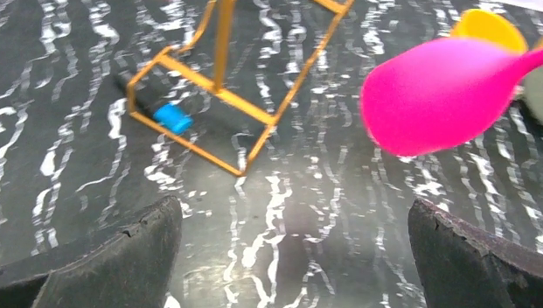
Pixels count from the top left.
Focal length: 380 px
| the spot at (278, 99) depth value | 50.4 centimeters |
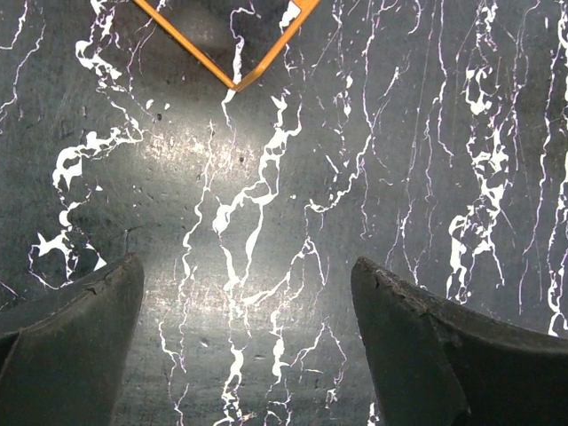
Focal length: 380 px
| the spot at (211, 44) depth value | 26.3 centimeters |
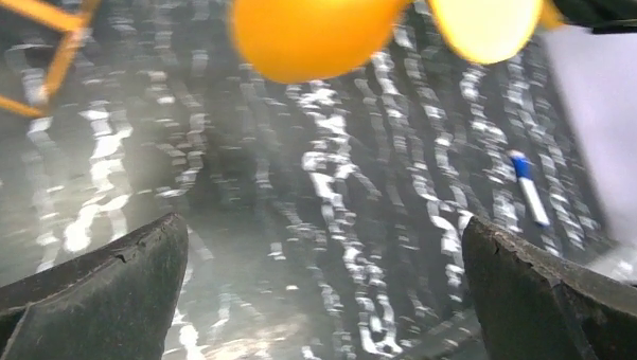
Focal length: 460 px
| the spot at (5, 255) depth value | 30.9 centimeters |
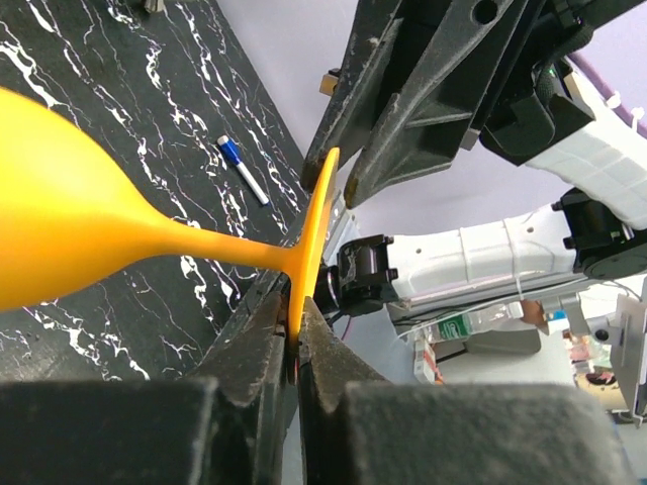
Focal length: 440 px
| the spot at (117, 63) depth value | 44.5 centimeters |
